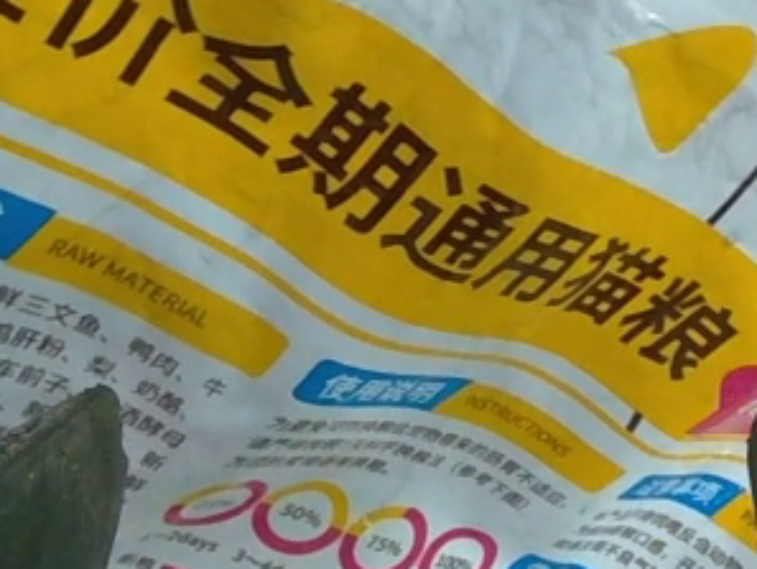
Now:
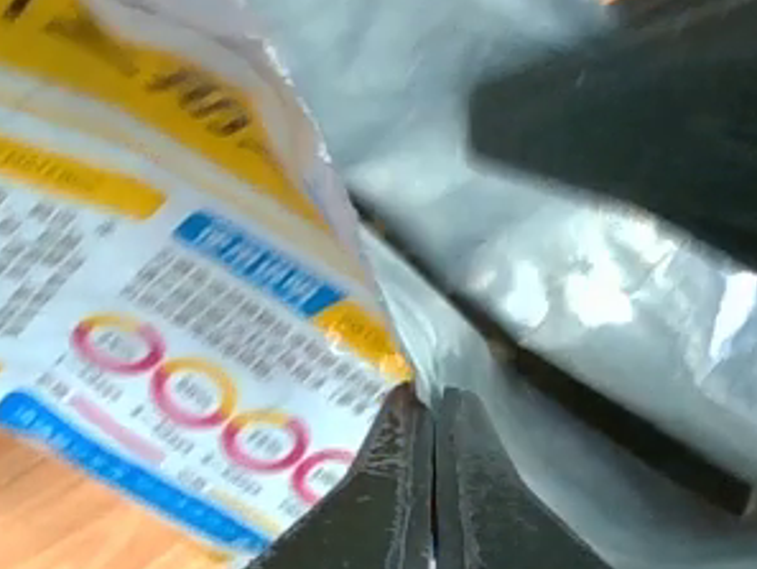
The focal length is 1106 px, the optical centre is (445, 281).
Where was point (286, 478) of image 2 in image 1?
out of view
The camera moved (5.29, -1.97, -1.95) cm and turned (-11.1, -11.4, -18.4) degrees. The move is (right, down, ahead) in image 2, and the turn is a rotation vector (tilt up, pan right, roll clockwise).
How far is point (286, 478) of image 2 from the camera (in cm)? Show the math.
Same point in image 1: out of view, so can't triangulate
Estimated depth ~ 21.5 cm
